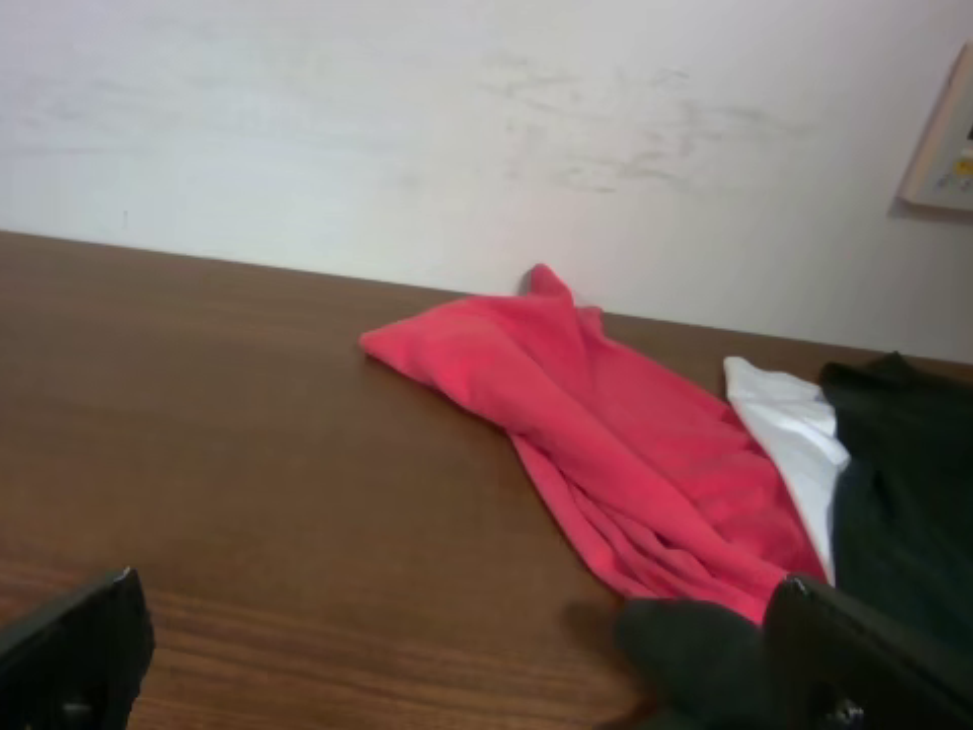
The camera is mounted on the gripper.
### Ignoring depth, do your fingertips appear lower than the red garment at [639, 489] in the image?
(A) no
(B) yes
B

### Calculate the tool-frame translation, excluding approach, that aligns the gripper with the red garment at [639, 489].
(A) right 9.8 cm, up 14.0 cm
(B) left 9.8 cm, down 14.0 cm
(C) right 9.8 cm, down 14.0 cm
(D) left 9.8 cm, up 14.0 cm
C

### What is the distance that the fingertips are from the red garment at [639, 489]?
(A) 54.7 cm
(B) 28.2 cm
B

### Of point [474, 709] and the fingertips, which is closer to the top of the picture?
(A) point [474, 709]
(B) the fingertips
B

